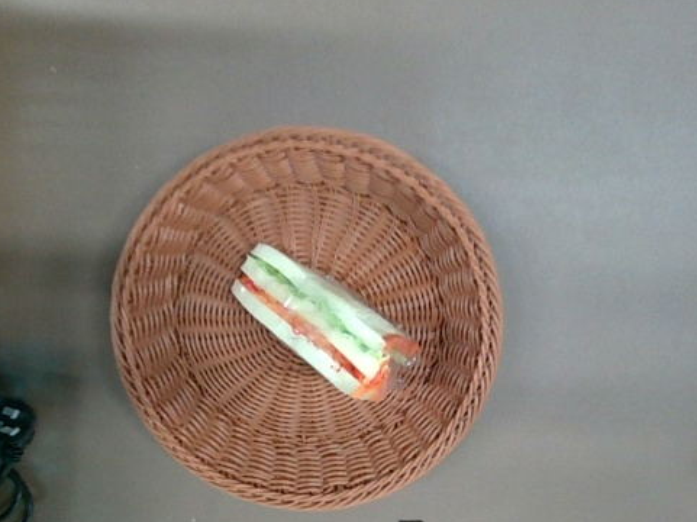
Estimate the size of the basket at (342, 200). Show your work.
True size ≈ 28.9 cm
Edges: (112, 319), (500, 319)
Size in pixels = 500 - 112 = 388 px
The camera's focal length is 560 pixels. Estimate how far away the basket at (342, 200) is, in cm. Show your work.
Distance = focal length × true size / size in pixels = 560 × 28.9 / 388 = 41.7 cm
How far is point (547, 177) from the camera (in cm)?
44.2
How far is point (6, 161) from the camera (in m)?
0.454
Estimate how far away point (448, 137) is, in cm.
43.7
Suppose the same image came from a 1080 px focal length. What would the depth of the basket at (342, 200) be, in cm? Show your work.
Distance = focal length × true size / size in pixels = 1080 × 28.9 / 388 = 80.4 cm
